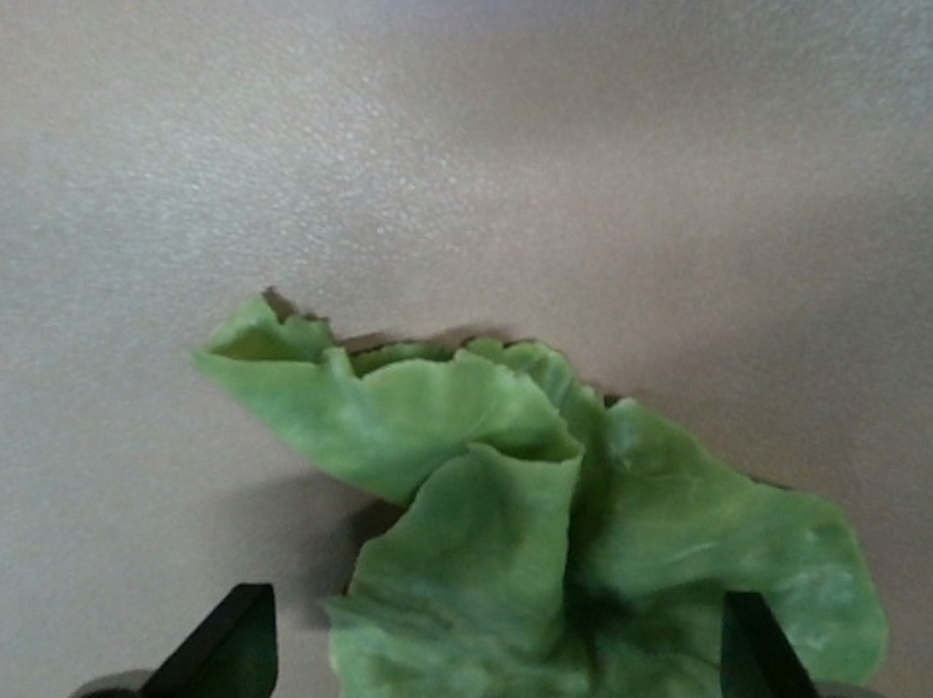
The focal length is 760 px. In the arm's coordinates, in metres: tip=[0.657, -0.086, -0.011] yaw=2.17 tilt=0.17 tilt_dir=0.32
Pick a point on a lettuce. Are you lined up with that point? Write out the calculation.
Lettuce: pixel (542, 577)
Where the gripper would land: (500, 627)
Gap right in the image ≈ 0.011 m
Gap up in the image ≈ 0.025 m
Image right, in the arm's axes = (cos(yaw), sin(yaw)) = (cos(2.17), sin(2.17)) = (-0.564, 0.826)
Image up, in the arm's axes = (-sin(yaw), cos(yaw)) = (-0.826, -0.564)
Move = gap right × image right + gap up × image up = 0.011 × (-0.564, 0.826) + 0.025 × (-0.826, -0.564) = (-0.027, -0.005) m
New position = tip + move = (0.657, -0.086) + (-0.027, -0.005) = (0.630, -0.091) m
Distance to move = √((-0.027)² + (-0.005)²) = 0.027 m
Lined up (within 0.02 m)? 0.027 ≥ 0.02, so no
